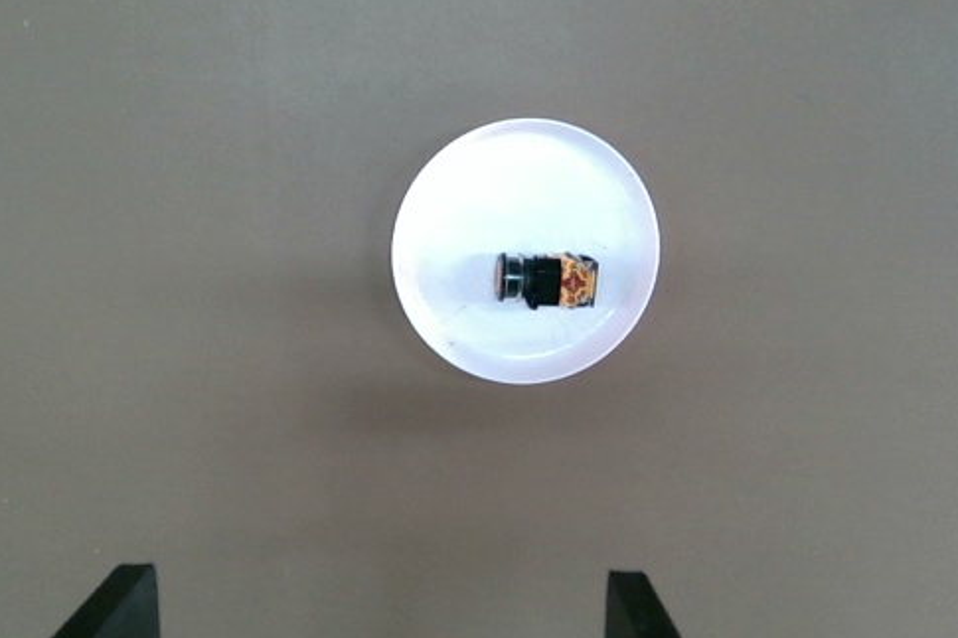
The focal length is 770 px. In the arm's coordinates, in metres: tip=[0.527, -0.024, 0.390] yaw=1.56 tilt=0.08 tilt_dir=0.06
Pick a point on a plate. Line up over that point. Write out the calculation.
Plate: at (528, 184)
Spot straight below the gripper: (415, 290)
Error right in the image ≈ 0.079 m
Error up in the image ≈ 0.072 m
Image right, in the arm's axes = (cos(yaw), sin(yaw)) = (cos(1.56), sin(1.56)) = (0.011, 1.000)
Image up, in the arm's axes = (-sin(yaw), cos(yaw)) = (-1.000, 0.011)
Move = error right * image right + error up * image up = 0.079 * (0.011, 1.000) + 0.072 * (-1.000, 0.011) = (-0.071, 0.080) m
New position = tip + move = (0.527, -0.024) + (-0.071, 0.080) = (0.456, 0.056) m
Distance to move = sqrt((-0.071)^2 + 0.080^2) = 0.107 m
Lined up already (within 0.02 m)? 0.107 >= 0.02, so no
